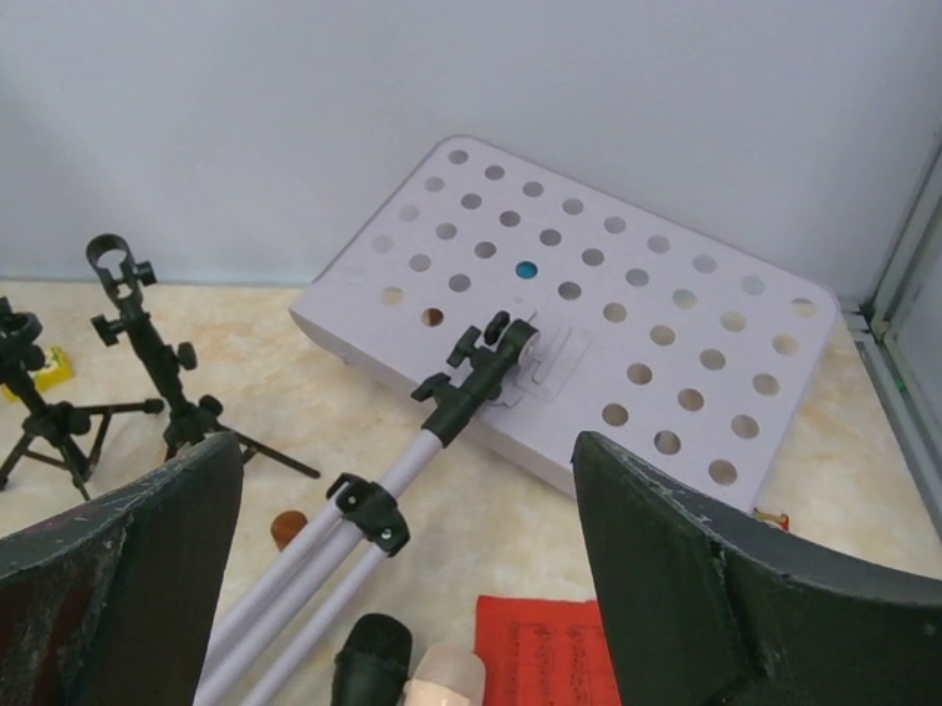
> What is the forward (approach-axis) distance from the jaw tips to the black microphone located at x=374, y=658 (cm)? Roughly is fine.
Close to 3 centimeters.
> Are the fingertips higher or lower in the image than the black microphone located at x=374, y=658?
The fingertips are higher in the image.
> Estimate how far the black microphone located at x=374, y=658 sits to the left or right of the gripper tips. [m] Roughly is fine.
It comes to 0.03 meters to the left.
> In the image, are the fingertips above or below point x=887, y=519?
The fingertips appear above point x=887, y=519 in the image.
